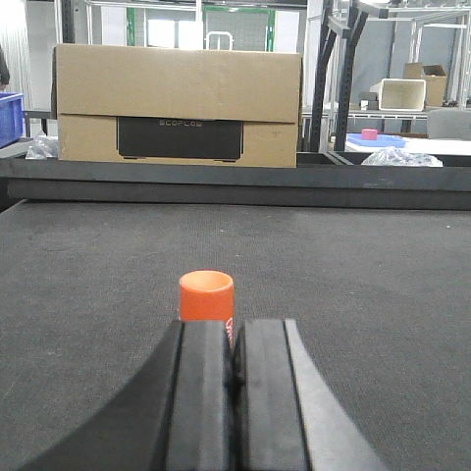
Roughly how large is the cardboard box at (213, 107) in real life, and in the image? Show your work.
Real span ≈ 44.2 cm
Edges: (57, 101), (298, 111)
Apparent span = √((298 - 57)² + (111 - 101)²) = 241 px
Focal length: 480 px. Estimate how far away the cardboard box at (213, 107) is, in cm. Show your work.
Distance from the camera = focal length · real span / apparent span = 480 · 44.2 / 241 = 88.0 cm
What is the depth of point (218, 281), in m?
0.338
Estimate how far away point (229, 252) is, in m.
0.677
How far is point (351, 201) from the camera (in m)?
0.921
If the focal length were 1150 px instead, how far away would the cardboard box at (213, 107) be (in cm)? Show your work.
Distance from the camera = focal length · real span / apparent span = 1150 · 44.2 / 241 = 210.9 cm
